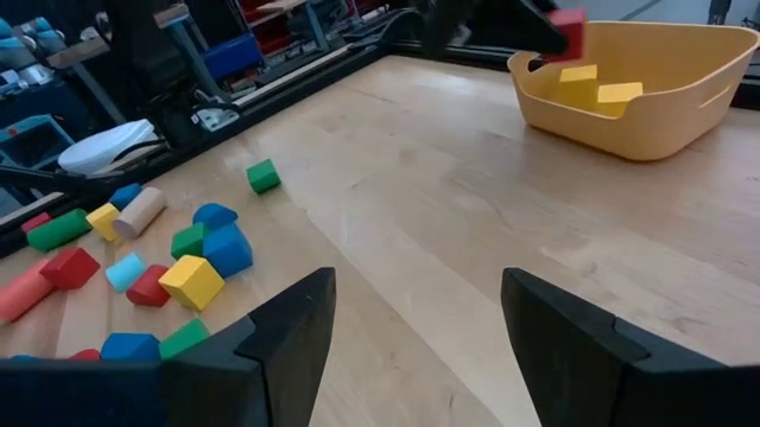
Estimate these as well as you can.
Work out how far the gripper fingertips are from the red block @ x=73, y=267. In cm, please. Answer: Close to 42.0 centimetres.
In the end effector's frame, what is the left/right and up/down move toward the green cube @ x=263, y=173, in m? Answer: Move 0.139 metres to the left and 0.049 metres down.
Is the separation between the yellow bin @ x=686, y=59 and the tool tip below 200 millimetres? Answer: no
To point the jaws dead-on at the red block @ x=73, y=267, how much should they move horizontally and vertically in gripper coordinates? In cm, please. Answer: In the tool frame, pointing the fingers straight at the red block @ x=73, y=267 calls for a shift of 31.8 centimetres to the left and 12.7 centimetres down.
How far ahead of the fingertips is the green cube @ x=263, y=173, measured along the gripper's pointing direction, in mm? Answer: That'd be 309 millimetres.
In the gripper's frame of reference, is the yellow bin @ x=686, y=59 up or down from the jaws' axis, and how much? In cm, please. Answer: Shift 6.4 centimetres up.
